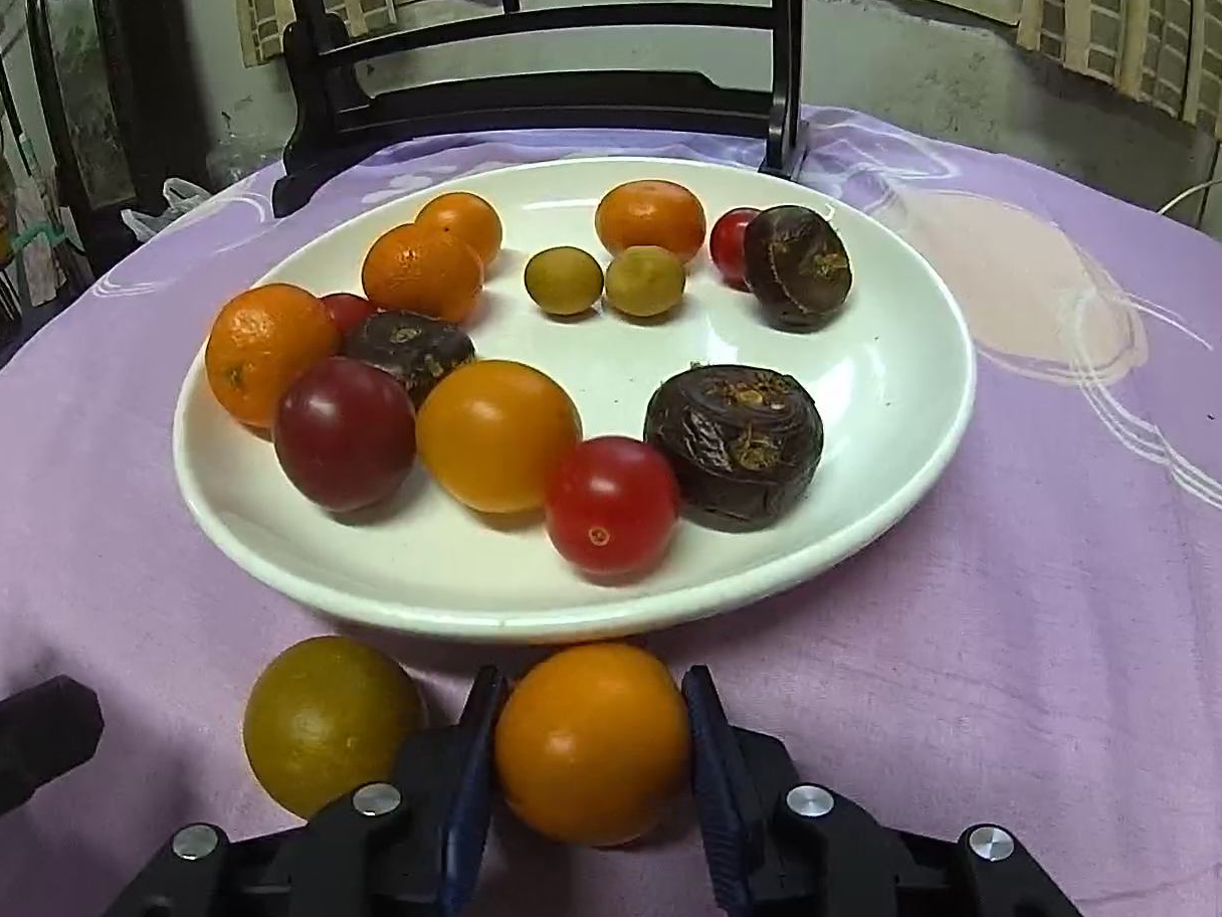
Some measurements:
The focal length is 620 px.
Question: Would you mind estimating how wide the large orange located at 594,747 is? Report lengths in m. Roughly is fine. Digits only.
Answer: 0.03

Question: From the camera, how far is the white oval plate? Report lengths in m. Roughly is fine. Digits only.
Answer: 0.17

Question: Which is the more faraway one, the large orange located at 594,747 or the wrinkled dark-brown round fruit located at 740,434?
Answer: wrinkled dark-brown round fruit

